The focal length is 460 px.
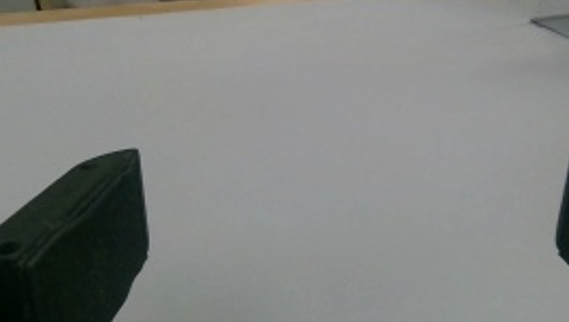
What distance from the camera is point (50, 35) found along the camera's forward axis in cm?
37.2

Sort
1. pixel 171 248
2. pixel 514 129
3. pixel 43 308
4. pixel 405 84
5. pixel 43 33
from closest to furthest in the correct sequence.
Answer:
pixel 43 308 < pixel 171 248 < pixel 514 129 < pixel 405 84 < pixel 43 33

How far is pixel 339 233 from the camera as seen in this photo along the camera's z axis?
21.0 cm

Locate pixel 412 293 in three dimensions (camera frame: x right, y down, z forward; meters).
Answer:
(0.051, 0.052, 0.185)

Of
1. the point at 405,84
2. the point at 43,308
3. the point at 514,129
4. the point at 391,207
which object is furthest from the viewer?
the point at 405,84

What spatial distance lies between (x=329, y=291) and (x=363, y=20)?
0.318 metres

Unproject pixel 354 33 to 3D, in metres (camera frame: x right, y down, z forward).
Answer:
(0.063, -0.115, 0.408)

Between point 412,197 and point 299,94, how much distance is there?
116 millimetres

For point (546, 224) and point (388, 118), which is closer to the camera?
point (546, 224)

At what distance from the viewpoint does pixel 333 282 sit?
0.188 metres

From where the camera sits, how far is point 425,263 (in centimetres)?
19.7

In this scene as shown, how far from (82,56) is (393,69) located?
23.4 centimetres

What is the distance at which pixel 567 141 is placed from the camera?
0.278m

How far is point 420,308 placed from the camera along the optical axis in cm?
17.9

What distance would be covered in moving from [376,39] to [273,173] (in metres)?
0.210

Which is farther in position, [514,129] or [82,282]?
[514,129]

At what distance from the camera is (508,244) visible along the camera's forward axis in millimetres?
207

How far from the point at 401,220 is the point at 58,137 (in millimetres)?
190

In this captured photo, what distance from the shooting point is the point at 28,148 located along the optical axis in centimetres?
25.2

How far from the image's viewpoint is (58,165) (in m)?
0.241

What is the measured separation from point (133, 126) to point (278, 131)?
85 millimetres

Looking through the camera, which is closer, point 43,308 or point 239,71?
point 43,308

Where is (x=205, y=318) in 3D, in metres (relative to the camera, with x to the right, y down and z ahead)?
(-0.029, 0.058, 0.173)
